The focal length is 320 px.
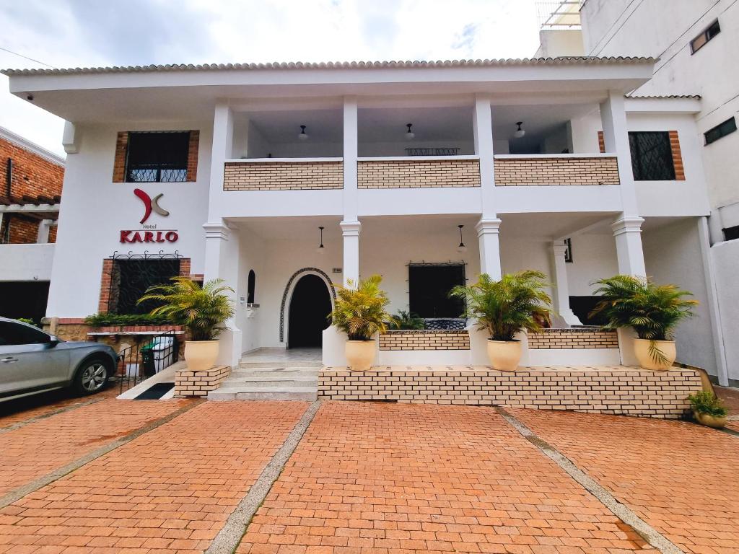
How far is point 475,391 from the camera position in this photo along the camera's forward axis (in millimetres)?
5641

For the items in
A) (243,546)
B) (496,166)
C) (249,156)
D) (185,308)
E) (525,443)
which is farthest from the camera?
(249,156)

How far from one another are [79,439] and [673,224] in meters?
13.5

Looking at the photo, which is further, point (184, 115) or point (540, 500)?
point (184, 115)

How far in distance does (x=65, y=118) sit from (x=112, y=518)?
983 centimetres

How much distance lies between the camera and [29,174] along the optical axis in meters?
10.6

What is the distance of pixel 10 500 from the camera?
2707 mm

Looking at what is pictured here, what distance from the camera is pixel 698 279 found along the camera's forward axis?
322 inches

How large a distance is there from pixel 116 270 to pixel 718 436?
39.7 feet

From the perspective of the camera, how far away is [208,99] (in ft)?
23.7

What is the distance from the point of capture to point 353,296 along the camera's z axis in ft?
18.9

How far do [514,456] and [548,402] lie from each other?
2.42m

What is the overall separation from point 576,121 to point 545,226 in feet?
9.68

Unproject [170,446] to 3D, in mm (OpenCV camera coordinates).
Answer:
(-2405, 2047, 3822)

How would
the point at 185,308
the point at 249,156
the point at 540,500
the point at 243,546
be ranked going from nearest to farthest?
1. the point at 243,546
2. the point at 540,500
3. the point at 185,308
4. the point at 249,156

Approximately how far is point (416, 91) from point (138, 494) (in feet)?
26.0

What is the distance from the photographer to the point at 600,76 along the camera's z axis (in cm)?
666

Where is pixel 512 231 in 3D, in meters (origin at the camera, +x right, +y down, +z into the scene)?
(3.74, -1.20, 8.28)

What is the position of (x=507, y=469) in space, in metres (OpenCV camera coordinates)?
(1.46, 2.04, 3.34)

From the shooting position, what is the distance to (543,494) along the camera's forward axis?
2.88 metres

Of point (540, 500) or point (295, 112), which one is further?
point (295, 112)

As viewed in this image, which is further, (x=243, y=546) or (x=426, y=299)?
(x=426, y=299)

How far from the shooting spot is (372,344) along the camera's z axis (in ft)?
19.0
